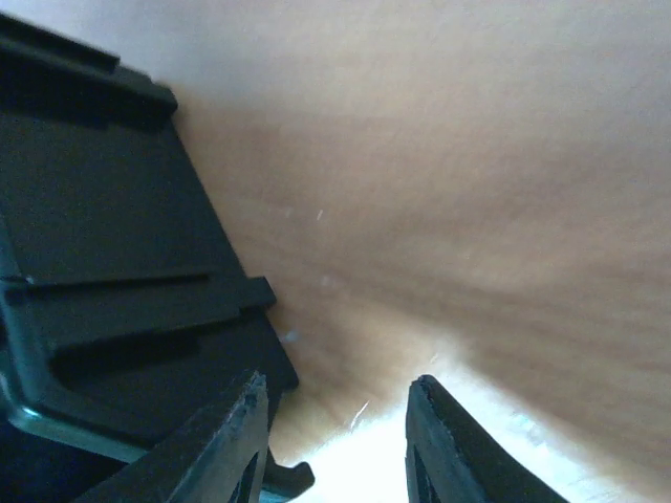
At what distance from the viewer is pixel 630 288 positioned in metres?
0.09

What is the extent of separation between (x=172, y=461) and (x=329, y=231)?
8.4 cm

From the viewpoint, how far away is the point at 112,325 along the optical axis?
3.68 inches

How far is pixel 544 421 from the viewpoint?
9.6 cm

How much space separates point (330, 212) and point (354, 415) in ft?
0.21

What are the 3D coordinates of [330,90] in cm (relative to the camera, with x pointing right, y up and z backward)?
(-0.1, 4.9, -12.7)

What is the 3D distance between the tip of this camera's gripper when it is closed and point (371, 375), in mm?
28

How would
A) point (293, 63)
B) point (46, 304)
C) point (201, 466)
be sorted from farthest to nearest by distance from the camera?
1. point (293, 63)
2. point (46, 304)
3. point (201, 466)

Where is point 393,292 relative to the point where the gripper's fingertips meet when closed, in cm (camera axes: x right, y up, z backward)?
(1.5, 2.0, -2.2)

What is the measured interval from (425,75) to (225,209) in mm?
85

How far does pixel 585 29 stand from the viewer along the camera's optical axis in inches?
3.52

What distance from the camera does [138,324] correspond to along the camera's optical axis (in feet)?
0.32

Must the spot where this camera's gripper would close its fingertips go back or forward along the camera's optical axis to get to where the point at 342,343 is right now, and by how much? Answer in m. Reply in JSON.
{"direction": "forward", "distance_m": 0.032}

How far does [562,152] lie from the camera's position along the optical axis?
0.09 metres

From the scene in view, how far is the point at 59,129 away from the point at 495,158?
0.413ft

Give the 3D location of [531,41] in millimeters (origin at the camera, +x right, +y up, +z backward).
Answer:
(46, 49, -96)

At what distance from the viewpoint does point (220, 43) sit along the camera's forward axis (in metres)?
0.15

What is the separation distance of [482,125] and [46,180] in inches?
4.51

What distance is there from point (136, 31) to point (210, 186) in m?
0.09

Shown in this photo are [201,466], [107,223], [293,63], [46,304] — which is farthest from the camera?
[293,63]

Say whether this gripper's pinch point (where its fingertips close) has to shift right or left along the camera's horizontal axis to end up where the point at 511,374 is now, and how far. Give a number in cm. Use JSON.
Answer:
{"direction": "right", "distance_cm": 4.2}

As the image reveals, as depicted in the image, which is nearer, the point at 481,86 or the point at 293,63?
the point at 481,86

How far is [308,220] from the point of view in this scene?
0.437 feet

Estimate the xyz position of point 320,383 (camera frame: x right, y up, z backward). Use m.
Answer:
(-0.005, -0.043, -0.133)

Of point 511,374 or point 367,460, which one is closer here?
point 511,374

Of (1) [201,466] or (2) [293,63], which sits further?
(2) [293,63]

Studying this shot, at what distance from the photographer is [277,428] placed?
143 mm
